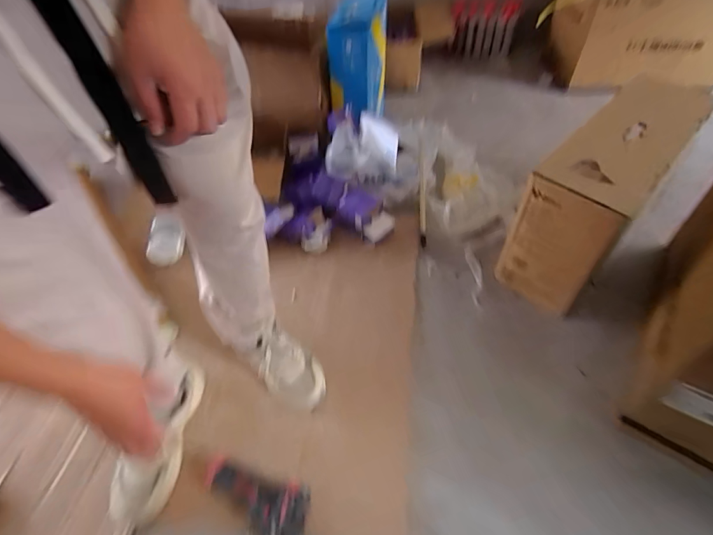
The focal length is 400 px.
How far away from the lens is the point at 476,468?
2.536ft

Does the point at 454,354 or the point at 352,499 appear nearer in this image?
the point at 352,499

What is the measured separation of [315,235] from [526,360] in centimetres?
63.7

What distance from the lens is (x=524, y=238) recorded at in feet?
3.036

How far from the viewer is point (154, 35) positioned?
0.427 m

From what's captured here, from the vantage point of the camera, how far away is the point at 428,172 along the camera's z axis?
4.232 ft

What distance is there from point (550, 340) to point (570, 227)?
29.4 centimetres

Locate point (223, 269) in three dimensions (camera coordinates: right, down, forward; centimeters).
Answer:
(-21.7, 0.3, 66.4)

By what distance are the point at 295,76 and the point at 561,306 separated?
41.20 inches

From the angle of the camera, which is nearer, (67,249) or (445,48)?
(67,249)

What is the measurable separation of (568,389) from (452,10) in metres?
1.692

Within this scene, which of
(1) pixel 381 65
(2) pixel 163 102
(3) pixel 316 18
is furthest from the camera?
(3) pixel 316 18

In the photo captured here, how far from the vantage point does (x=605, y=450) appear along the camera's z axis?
2.621ft

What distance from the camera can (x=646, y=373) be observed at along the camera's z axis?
0.747 m

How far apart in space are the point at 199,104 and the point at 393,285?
742 mm

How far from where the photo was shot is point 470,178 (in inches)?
50.74

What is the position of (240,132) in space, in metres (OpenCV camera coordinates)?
(-0.159, -0.185, 0.557)

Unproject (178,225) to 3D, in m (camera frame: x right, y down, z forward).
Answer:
(-0.498, -0.118, 1.143)

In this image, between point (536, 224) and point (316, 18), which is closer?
point (536, 224)

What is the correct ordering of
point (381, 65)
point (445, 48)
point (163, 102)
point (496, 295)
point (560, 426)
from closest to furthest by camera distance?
point (163, 102) → point (560, 426) → point (496, 295) → point (381, 65) → point (445, 48)

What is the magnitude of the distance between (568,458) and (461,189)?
0.807m

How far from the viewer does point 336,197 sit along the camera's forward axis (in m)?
1.189

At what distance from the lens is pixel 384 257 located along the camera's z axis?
1.155m
